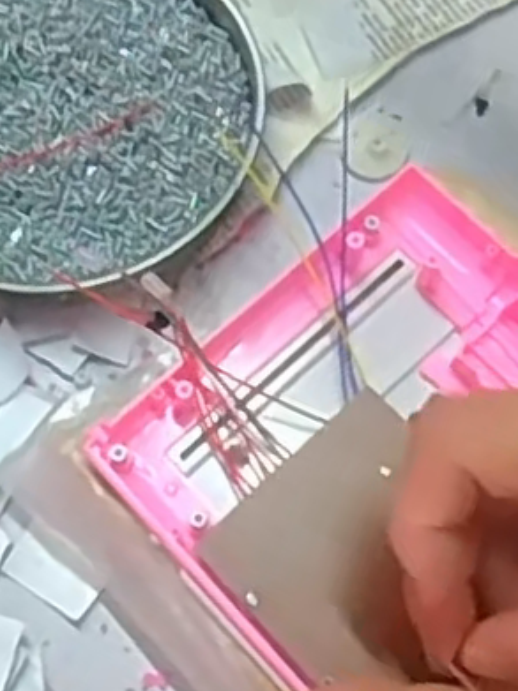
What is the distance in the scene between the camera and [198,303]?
1.203ft

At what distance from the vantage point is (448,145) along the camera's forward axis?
37.8 cm

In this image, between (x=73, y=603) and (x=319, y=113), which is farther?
(x=319, y=113)

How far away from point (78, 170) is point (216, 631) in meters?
0.158

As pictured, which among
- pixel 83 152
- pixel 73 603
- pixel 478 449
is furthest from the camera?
pixel 83 152

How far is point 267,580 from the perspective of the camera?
303 mm

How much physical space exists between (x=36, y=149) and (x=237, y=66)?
0.073 m

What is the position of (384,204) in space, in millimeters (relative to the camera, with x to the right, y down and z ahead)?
(38, -43, 335)

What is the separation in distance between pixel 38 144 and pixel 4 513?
122mm

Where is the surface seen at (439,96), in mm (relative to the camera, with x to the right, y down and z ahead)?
(63, -87, 385)

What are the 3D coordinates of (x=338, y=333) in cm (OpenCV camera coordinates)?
(2.3, -0.4, 32.1)

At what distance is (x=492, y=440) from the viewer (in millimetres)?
226

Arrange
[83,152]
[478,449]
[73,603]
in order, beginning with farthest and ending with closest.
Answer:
1. [83,152]
2. [73,603]
3. [478,449]

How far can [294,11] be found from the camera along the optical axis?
1.306 ft

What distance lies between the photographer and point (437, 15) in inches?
15.71

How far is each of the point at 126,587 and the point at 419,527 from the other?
0.108 meters

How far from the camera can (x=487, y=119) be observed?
0.386m

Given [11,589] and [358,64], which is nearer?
[11,589]

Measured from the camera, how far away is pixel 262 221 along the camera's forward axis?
36.7 centimetres

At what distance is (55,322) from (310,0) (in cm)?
15.4

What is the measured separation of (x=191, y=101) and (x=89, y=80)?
36mm

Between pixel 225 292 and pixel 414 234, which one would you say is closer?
pixel 414 234

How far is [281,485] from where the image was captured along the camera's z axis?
12.11 inches
